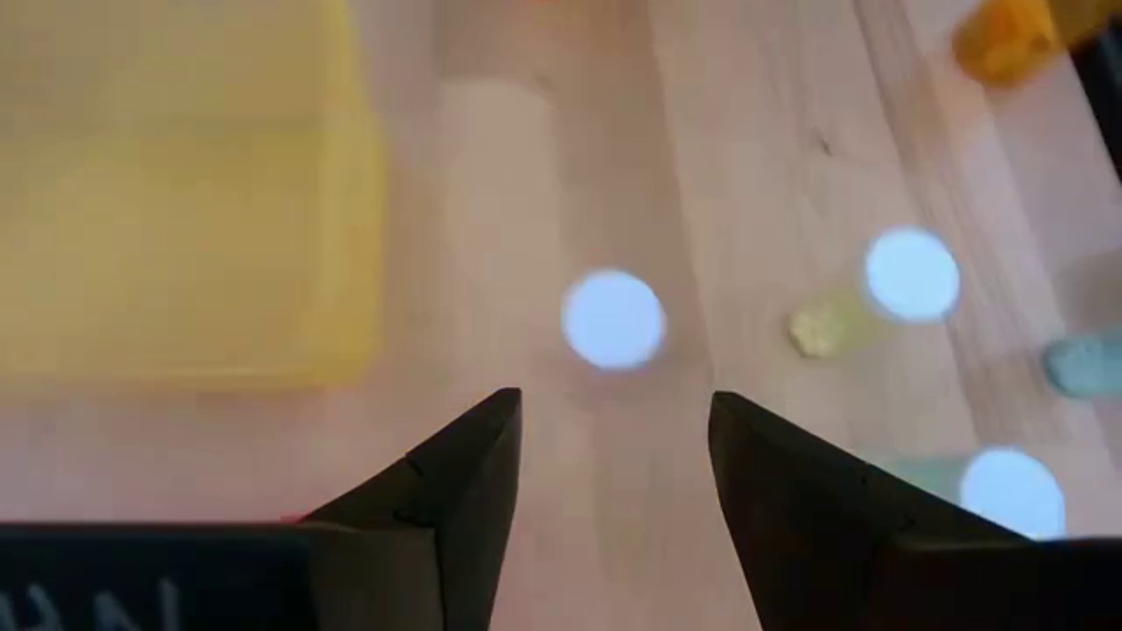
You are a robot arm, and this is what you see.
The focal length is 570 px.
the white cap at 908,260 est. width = 2.7 centimetres
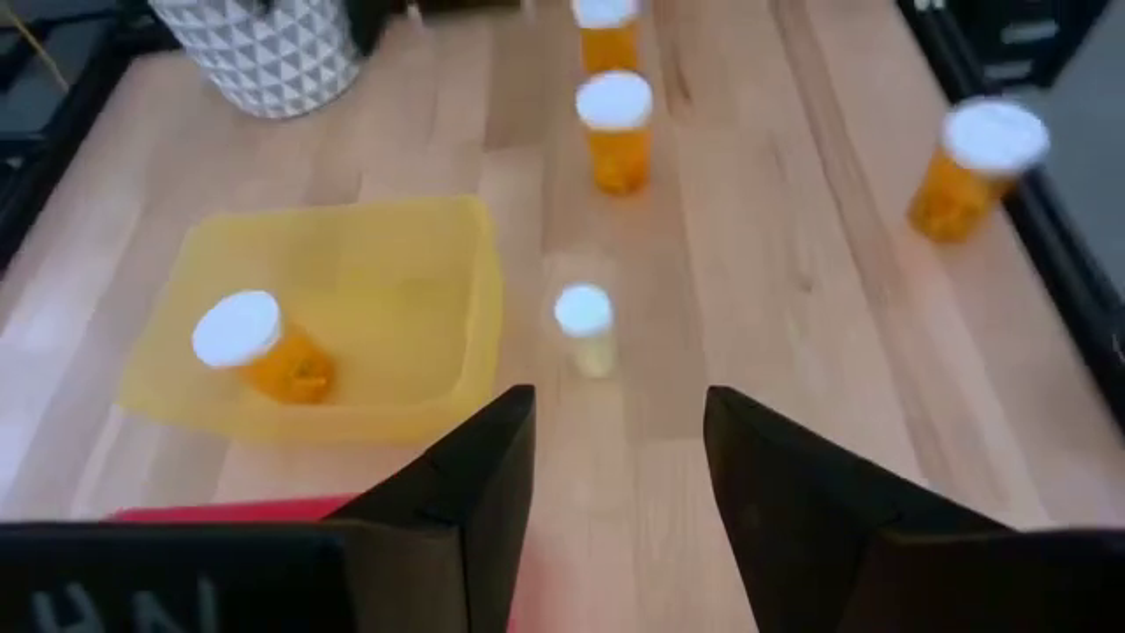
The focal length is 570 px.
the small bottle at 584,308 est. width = 2.3 centimetres
